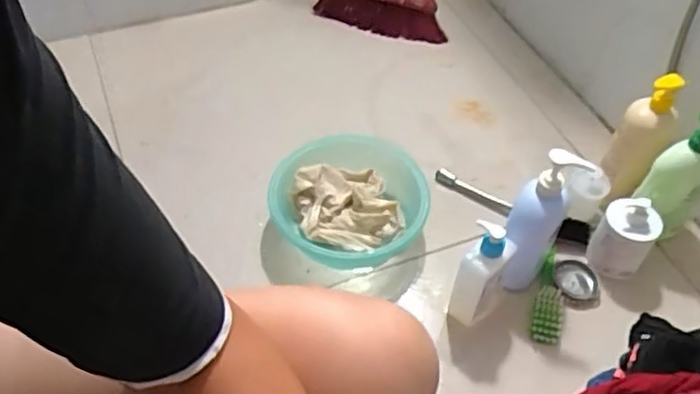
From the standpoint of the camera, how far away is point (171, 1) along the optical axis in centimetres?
147.6

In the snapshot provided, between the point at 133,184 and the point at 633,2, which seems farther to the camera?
the point at 633,2

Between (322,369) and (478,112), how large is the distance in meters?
1.01

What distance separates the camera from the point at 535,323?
101.5 centimetres

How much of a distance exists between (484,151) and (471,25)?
0.39m

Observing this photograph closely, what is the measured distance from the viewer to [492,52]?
1485 mm

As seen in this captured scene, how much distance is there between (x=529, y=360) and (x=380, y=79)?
2.417ft

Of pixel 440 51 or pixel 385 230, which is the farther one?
pixel 440 51

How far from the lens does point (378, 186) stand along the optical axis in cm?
114.4

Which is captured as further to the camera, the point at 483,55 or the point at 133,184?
the point at 483,55

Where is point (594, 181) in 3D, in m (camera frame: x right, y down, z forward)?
(0.418, -0.027, 1.108)

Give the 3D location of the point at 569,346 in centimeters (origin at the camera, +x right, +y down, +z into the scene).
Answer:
(34.5, 23.5, 101.7)

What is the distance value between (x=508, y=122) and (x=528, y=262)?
1.286ft

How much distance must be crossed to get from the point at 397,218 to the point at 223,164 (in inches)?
22.96

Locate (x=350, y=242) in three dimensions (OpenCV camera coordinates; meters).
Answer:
(0.001, 0.076, 1.090)

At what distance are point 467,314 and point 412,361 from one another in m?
0.59

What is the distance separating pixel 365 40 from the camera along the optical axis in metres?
1.52

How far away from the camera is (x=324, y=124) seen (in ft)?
4.85

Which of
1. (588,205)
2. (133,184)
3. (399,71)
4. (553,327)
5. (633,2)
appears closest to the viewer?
(133,184)

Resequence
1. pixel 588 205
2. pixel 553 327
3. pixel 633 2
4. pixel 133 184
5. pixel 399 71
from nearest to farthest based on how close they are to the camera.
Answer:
pixel 133 184 → pixel 553 327 → pixel 588 205 → pixel 633 2 → pixel 399 71

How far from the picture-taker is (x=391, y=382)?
0.41 m

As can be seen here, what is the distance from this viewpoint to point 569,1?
1507mm

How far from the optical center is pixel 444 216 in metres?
1.19
